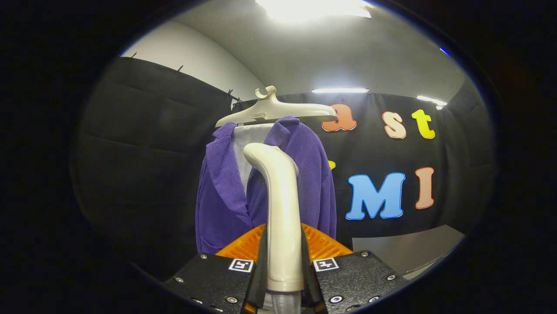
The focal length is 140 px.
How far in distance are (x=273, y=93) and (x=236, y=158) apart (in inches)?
9.76

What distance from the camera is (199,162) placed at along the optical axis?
856 millimetres

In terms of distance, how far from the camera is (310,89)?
2.81m

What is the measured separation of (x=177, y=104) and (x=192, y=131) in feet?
0.90

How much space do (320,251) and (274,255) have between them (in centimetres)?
3.5

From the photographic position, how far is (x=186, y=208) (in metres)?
0.70

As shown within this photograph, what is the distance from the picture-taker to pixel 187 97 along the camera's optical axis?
2.541ft

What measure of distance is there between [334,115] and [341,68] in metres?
2.59

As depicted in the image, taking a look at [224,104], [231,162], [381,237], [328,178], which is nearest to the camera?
[328,178]

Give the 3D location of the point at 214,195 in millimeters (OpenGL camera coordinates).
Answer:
(-167, -90, -310)

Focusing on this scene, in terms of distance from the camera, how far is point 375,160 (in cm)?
72.1

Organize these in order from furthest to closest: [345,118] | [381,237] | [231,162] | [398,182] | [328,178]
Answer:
[345,118] > [398,182] > [381,237] > [231,162] > [328,178]

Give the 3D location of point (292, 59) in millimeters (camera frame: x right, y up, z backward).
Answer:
(153, 2094, -1878)

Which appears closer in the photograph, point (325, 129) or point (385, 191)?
point (385, 191)

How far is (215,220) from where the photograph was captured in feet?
1.00

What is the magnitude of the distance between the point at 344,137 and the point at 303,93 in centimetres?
50.8

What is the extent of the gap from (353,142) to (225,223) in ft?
2.68

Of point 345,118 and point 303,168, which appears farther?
point 345,118

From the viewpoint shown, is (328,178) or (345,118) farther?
(345,118)

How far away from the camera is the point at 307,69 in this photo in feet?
7.05

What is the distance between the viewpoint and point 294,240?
99 mm

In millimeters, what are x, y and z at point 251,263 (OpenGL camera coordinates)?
(-19, -68, -62)

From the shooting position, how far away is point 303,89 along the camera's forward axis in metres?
2.85
